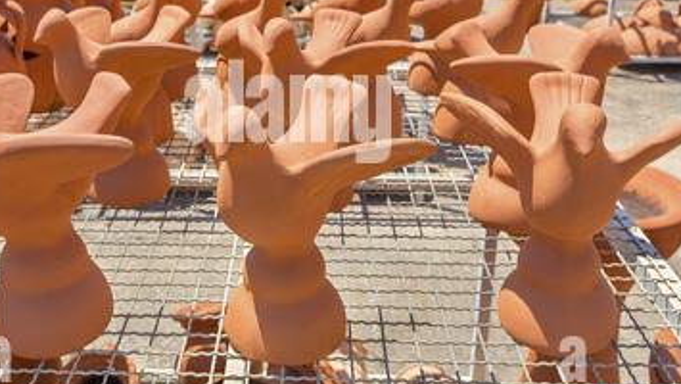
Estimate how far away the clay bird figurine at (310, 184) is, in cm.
85.1
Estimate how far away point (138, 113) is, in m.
1.152
